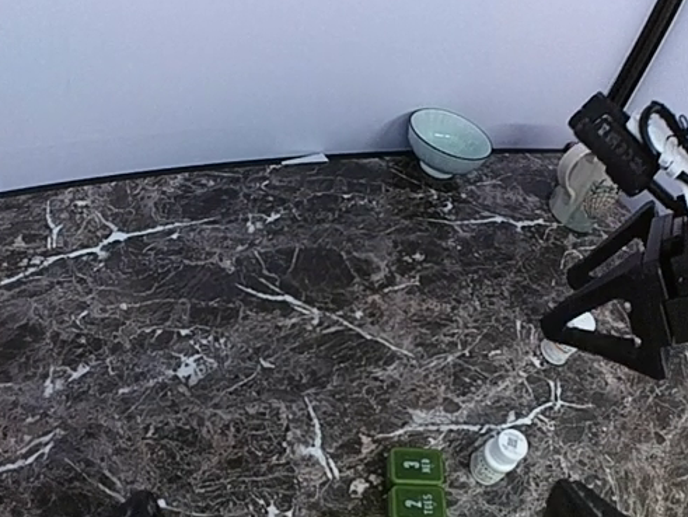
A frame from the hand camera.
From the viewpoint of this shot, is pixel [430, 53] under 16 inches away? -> no
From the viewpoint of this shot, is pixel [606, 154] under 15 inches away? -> yes
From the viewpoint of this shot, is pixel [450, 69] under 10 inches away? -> no
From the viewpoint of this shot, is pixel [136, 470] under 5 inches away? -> no
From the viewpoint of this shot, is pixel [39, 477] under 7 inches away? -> no
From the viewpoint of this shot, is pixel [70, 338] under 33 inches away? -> yes
